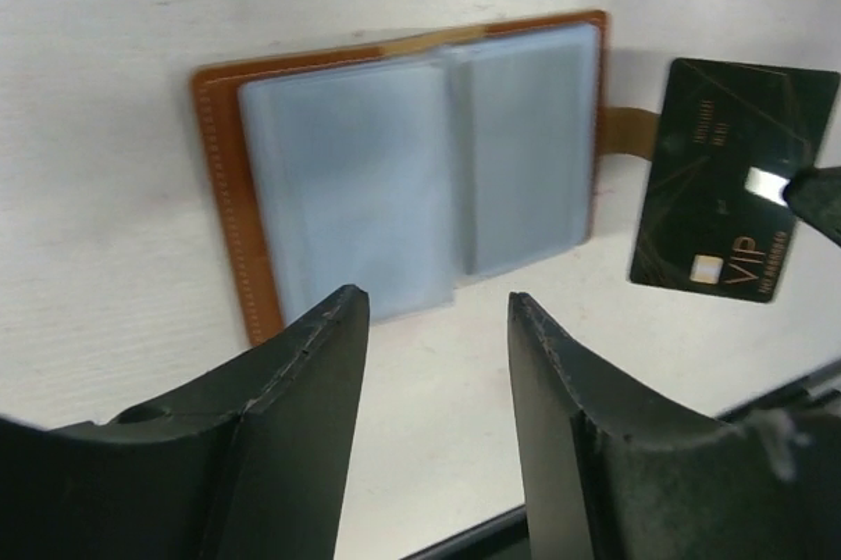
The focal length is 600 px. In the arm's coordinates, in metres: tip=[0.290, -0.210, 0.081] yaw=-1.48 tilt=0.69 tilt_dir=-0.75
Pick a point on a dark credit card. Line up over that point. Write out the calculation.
Dark credit card: at (747, 111)
Where the gripper would land: (338, 209)
Error right in the image ≈ 0.119 m
Error up in the image ≈ 0.031 m
Image right, in the arm's axes = (cos(yaw), sin(yaw)) = (cos(-1.48), sin(-1.48)) = (0.091, -0.996)
Image up, in the arm's axes = (-sin(yaw), cos(yaw)) = (0.996, 0.091)
Move = error right × image right + error up × image up = 0.119 × (0.091, -0.996) + 0.031 × (0.996, 0.091) = (0.042, -0.116) m
Goal = tip + move = (0.290, -0.210) + (0.042, -0.116) = (0.332, -0.326) m
Distance to move = √(0.042² + (-0.116)²) = 0.123 m
Lined up before the move (within 0.02 m)? 0.123 ≥ 0.02, so no
